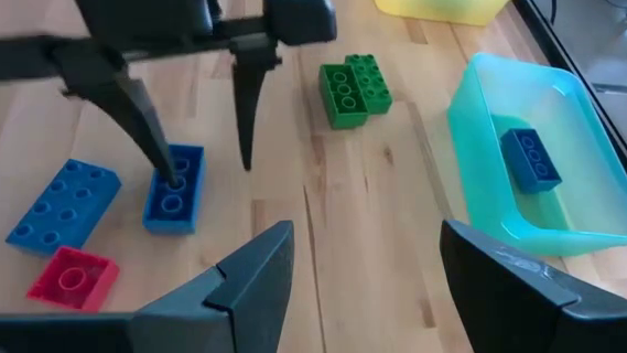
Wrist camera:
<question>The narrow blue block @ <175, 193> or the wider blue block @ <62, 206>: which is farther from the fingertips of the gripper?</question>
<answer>The wider blue block.</answer>
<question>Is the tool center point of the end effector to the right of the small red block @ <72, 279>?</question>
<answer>Yes.</answer>
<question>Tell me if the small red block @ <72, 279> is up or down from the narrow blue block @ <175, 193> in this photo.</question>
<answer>Down.</answer>
